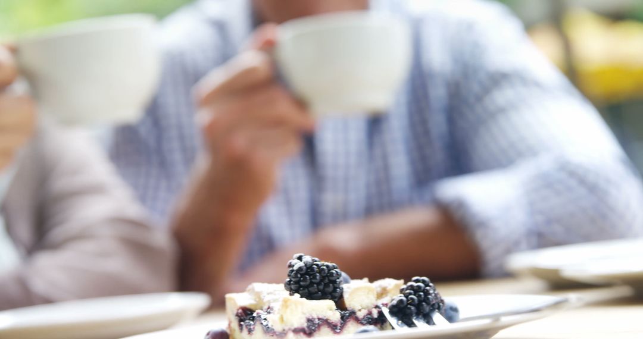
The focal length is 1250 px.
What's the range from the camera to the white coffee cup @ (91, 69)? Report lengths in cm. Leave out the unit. 78.1
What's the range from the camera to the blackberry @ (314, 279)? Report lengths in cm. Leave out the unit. 58.0
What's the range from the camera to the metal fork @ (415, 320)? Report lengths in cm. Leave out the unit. 56.5
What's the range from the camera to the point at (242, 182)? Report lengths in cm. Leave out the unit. 109.5
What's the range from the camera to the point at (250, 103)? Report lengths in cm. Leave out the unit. 98.7
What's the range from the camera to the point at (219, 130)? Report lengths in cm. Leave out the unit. 105.2
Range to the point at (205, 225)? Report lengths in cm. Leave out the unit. 110.8
